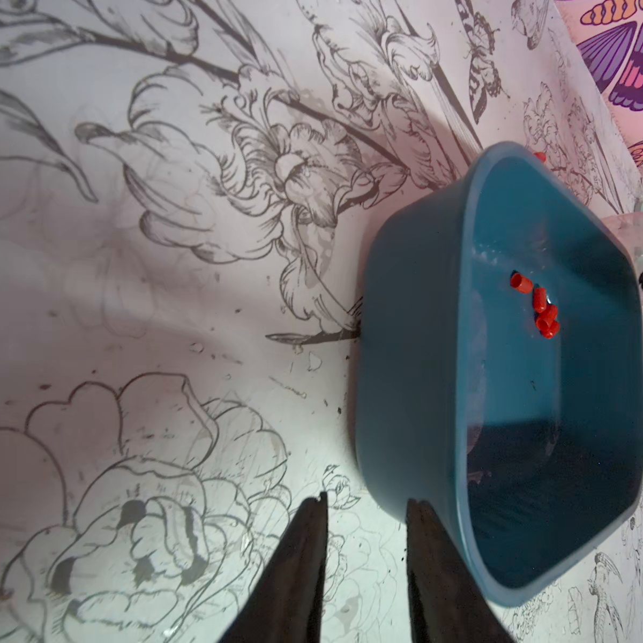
Looking at the image, is the glossy teal storage box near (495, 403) situated on the gripper's left or right?
=> right
How much approach distance remains between the fingertips and the glossy teal storage box (inches)? A rough figure will do.
=> 5
